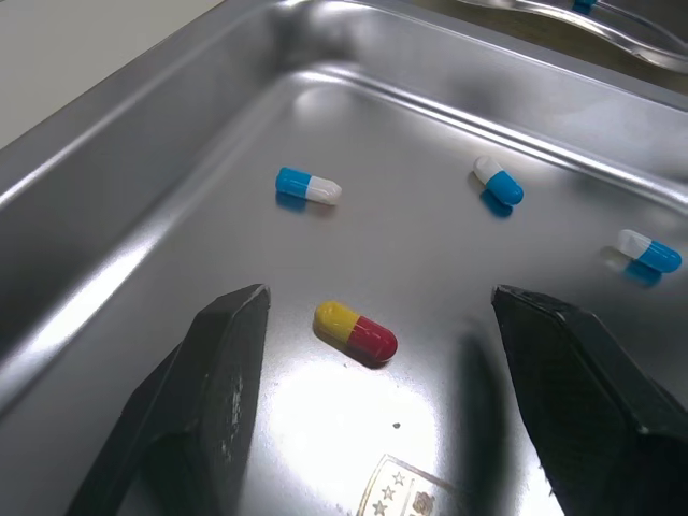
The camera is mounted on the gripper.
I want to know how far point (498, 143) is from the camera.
6.0 in
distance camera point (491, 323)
4.3 in
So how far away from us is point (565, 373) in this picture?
2.9 in
